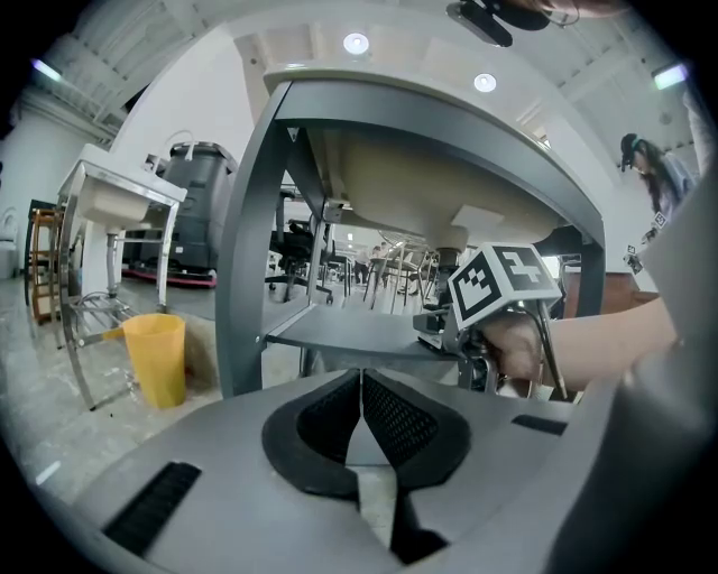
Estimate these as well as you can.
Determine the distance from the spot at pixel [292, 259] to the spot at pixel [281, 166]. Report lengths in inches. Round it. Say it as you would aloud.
forty-five inches

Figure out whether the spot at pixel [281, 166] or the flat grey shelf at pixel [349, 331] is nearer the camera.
the spot at pixel [281, 166]

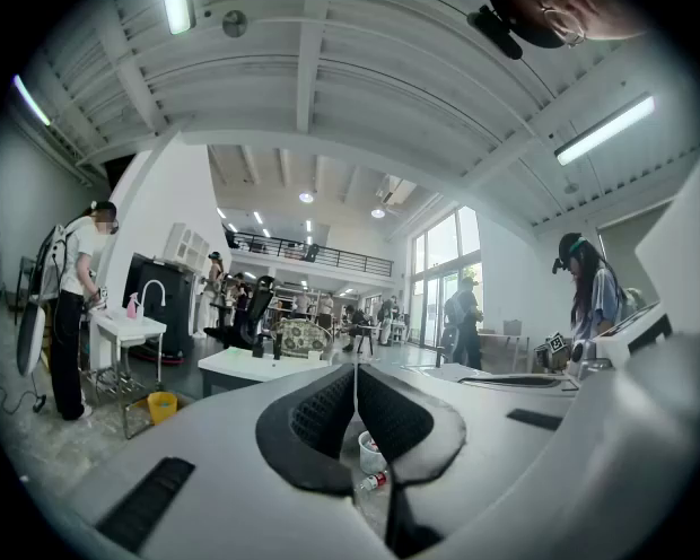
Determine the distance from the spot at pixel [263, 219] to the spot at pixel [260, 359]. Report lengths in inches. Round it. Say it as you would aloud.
two hundred sixty-eight inches

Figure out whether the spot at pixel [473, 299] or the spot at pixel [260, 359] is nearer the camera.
the spot at pixel [260, 359]

